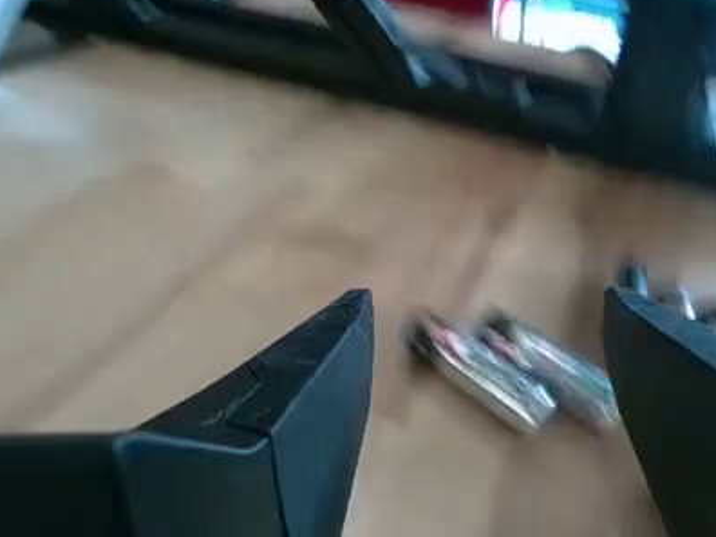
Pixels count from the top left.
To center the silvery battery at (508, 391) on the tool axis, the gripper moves 0.9 cm right and 5.3 cm down.
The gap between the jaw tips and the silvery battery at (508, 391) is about 7.0 cm.
